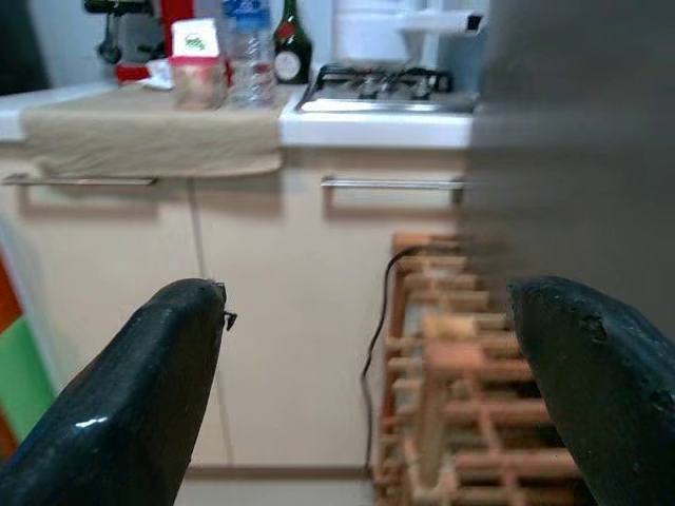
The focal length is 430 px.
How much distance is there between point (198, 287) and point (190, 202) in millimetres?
536

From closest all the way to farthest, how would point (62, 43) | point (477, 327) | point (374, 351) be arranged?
point (477, 327), point (374, 351), point (62, 43)

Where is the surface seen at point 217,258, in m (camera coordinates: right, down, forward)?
(-0.177, 0.016, 0.629)

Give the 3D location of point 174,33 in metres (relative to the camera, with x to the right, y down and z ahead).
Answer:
(-0.252, -0.331, 0.655)

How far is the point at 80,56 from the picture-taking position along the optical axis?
950 millimetres

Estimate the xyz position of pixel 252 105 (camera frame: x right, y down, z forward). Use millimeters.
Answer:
(-116, -193, 578)

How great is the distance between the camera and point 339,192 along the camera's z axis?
57.6 cm

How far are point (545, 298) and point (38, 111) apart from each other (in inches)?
25.52

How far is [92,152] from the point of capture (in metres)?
0.550

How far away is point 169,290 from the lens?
0.278 ft

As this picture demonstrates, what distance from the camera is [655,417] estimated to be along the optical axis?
0.197 feet

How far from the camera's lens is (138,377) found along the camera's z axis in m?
0.061

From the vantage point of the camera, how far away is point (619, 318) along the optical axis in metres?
0.070

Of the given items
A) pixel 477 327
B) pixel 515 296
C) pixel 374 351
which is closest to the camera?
pixel 515 296

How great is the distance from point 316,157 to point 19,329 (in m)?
0.554

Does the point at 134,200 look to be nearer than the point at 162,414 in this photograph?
No

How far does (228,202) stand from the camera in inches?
23.17

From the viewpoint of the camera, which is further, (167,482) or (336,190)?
(336,190)

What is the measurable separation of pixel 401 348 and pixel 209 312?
1.944 feet

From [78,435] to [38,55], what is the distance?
1.137 metres

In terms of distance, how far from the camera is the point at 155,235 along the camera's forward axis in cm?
61.6

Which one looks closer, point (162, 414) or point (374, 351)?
point (162, 414)

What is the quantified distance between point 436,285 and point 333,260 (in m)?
0.168
